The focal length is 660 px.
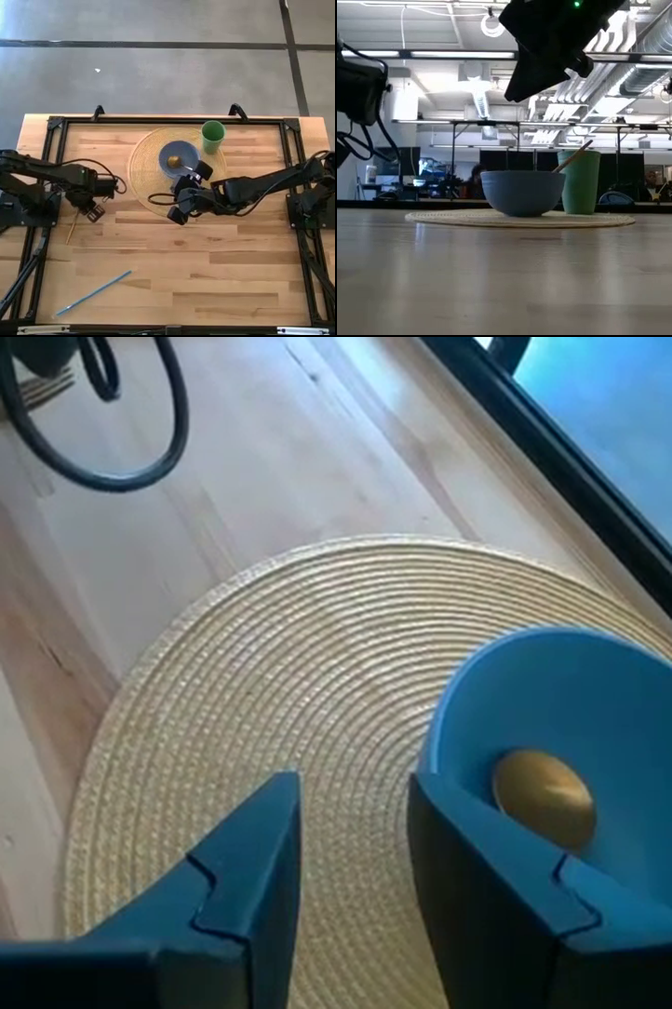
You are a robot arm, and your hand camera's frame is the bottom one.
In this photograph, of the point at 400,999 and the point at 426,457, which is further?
the point at 426,457

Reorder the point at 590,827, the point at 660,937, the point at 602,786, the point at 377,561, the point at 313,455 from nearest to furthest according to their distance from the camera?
the point at 660,937 < the point at 590,827 < the point at 602,786 < the point at 377,561 < the point at 313,455

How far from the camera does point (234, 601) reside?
1.086 ft

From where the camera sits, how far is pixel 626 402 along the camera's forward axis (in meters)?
2.247

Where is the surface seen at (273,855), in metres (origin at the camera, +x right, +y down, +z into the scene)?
(-0.007, 0.021, 0.074)

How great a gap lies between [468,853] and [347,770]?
22.0 cm

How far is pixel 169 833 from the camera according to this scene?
0.260m

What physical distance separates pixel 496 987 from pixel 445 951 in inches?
0.66

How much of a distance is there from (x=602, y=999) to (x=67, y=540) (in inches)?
12.88

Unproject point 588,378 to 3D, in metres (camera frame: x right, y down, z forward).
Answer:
(0.839, -0.985, 2.269)

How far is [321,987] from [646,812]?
166mm

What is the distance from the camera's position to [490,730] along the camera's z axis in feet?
0.980

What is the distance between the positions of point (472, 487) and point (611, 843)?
0.237 meters

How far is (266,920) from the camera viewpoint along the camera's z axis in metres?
0.065

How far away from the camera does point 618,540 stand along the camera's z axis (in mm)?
439

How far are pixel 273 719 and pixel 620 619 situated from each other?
0.747ft

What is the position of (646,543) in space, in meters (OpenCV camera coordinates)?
(0.198, -0.083, 0.434)

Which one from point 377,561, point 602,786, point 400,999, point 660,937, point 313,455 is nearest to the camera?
point 660,937

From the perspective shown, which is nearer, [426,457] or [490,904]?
[490,904]

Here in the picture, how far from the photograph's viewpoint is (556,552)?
421 mm

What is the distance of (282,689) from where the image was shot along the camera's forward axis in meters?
0.311

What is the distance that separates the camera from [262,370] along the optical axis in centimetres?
44.2
